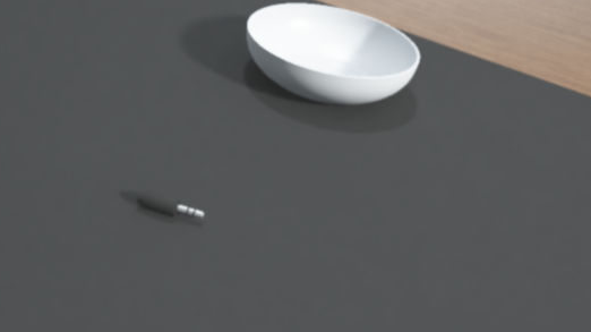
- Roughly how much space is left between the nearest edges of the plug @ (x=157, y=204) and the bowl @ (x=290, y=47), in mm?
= 136
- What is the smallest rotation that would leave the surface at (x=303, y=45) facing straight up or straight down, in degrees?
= 34
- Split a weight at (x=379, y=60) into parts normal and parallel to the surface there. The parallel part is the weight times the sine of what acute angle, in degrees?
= 42
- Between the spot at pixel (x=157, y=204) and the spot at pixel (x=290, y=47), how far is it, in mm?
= 232
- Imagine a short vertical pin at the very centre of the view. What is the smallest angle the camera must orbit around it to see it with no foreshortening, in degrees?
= 34
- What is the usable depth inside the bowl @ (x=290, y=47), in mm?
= 33
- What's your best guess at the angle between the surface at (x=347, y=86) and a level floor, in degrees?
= 81
